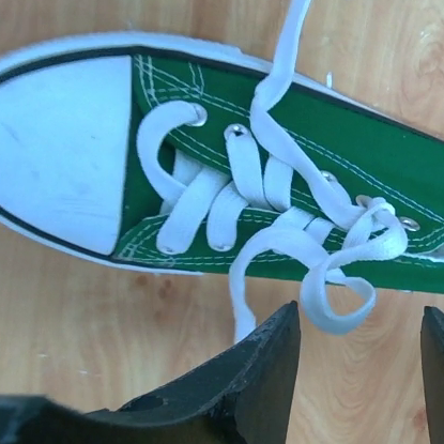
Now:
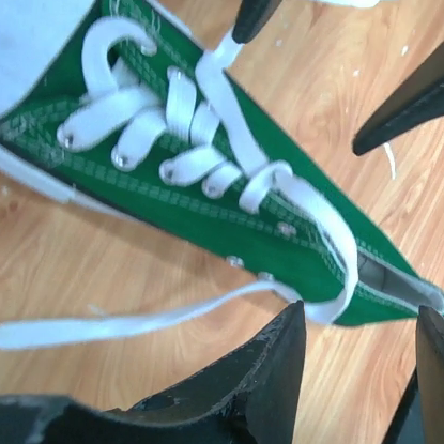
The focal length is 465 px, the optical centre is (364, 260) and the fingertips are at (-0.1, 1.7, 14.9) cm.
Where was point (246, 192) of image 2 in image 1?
[347, 240]
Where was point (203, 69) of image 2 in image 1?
[257, 113]
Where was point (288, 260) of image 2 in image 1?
[418, 279]
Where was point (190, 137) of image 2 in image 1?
[269, 203]
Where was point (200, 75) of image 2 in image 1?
[255, 128]
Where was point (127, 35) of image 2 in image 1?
[174, 126]
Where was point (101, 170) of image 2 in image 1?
[208, 260]
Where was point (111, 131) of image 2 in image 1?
[197, 226]
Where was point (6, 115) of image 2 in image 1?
[116, 247]
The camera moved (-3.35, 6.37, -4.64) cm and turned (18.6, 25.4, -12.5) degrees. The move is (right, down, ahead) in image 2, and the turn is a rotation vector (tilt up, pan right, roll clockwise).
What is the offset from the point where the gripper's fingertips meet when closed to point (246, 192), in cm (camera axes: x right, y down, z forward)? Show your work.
In image 1: (347, 240)
Lens distortion: small
With the camera's turn undone = (347, 240) rotated by (-18.6, -25.4, 12.5) degrees = (104, 374)
Disparity in y = 374 − 192 = 182 px
Pixels from centre = 374 − 260 = 114 px
Depth = (focal length × move down − pixels from centre × move ahead) ÷ disparity = (465 × 6.37 − 114 × (-4.64)) ÷ 182 = (2962.05 − (-528.96)) ÷ 182 = 3491.01 ÷ 182 = 19.2 cm
Right of the camera = (x − centre x) × depth ÷ focal length = (246 − 364) × 19.2 ÷ 465 = -4.9 cm
Down from the camera = (y − centre y) × depth ÷ focal length = (192 − 260) × 19.2 ÷ 465 = -2.8 cm
Offset = (right, down, depth) − fingertips = (-4.9, -2.8, 19.2) − (-0.1, 1.7, 14.9) = (-4.8, -4.5, 4.3) cm
Between the fingers? no
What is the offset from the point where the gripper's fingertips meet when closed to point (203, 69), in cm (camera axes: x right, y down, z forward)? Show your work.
In image 1: (257, 113)
Lens distortion: small
With the camera's turn undone = (257, 113) rotated by (-18.6, -25.4, 12.5) degrees = (39, 209)
Disparity in x = 39 − 203 = -164 px
Pixels from centre = 39 − 364 = -325 px
Depth = (focal length × move right − pixels from centre × move ahead) ÷ disparity = (465 × (-3.35) − (-325) × (-4.64)) ÷ (-164) = (-1557.75 − 1508) ÷ (-164) = -3065.75 ÷ (-164) = 18.7 cm
Right of the camera = (x − centre x) × depth ÷ focal length = (203 − 364) × 18.7 ÷ 465 = -6.5 cm
Down from the camera = (y − centre y) × depth ÷ focal length = (69 − 260) × 18.7 ÷ 465 = -7.7 cm
Offset = (right, down, depth) − fingertips = (-6.5, -7.7, 18.7) − (-0.1, 1.7, 14.9) = (-6.4, -9.4, 3.8) cm
Between the fingers? no
